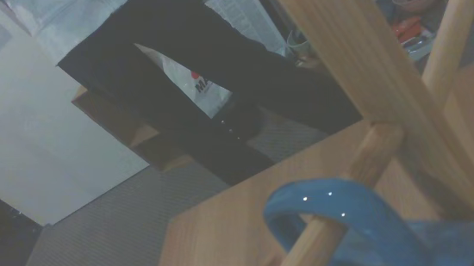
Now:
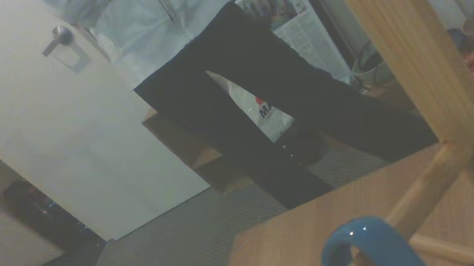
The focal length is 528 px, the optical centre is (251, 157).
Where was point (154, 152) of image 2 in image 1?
[87, 132]
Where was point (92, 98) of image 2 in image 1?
[16, 77]
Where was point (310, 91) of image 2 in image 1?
[245, 64]
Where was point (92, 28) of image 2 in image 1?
[9, 0]
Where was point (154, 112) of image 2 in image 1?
[84, 89]
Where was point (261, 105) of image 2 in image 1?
[197, 80]
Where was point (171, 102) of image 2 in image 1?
[99, 79]
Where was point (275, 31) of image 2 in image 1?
[207, 2]
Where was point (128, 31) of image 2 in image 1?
[47, 4]
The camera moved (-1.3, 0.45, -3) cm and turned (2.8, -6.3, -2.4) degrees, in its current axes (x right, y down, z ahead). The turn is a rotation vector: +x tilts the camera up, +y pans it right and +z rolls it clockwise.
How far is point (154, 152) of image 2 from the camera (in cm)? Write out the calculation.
Same point in image 1: (87, 132)
Lens distortion: small
Without the rotation = (87, 132) rotated by (-2.8, 6.3, 2.4) degrees = (150, 153)
Parallax in x = 150 - 154 = -4 px, too small to triangulate
Depth by eye ≈ 266.0 cm
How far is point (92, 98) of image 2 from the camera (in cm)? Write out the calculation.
Same point in image 1: (16, 77)
Lens distortion: small
Without the rotation = (16, 77) rotated by (-2.8, 6.3, 2.4) degrees = (87, 98)
Parallax in x = 87 - 92 = -5 px, too small to triangulate
Depth by eye ≈ 251.8 cm
